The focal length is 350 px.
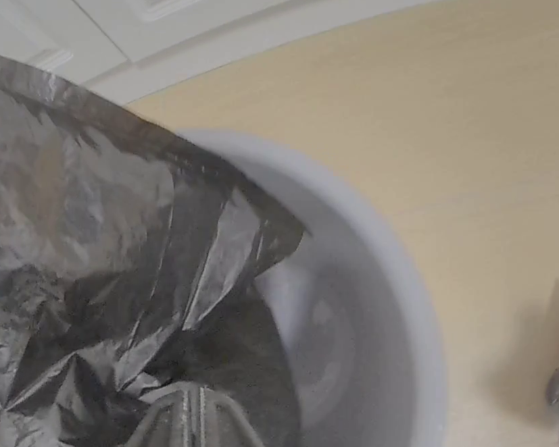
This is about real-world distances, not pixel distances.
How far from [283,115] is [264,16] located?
125 mm

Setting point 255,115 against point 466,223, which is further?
point 255,115

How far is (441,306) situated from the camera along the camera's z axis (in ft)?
1.105

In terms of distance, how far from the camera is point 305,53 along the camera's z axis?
0.440 m

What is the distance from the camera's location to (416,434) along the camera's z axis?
0.361ft

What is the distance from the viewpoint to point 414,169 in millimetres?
376

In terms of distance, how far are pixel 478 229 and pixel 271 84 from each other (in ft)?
0.964

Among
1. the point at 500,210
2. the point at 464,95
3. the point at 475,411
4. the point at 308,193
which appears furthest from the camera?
the point at 464,95

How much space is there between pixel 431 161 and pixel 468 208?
0.206 feet

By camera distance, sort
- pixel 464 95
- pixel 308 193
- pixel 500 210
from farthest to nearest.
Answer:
pixel 464 95
pixel 500 210
pixel 308 193

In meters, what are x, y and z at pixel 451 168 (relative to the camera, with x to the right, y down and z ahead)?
(0.186, -0.057, 0.369)

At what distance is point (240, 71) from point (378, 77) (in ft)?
0.588

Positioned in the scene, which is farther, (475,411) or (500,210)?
(500,210)

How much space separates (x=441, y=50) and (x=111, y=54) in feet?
1.353

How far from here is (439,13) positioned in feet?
1.366

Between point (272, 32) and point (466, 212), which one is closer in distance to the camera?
point (466, 212)

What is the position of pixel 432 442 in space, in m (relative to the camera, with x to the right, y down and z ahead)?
(0.054, 0.071, 0.104)

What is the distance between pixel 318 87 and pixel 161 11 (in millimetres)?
208

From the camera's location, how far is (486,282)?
0.334 metres

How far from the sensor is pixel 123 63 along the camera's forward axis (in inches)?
15.73

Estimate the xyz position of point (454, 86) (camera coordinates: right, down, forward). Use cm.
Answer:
(21.2, -15.5, 39.0)

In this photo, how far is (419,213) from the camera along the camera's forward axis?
36.4 cm

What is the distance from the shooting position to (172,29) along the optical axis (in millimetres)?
368
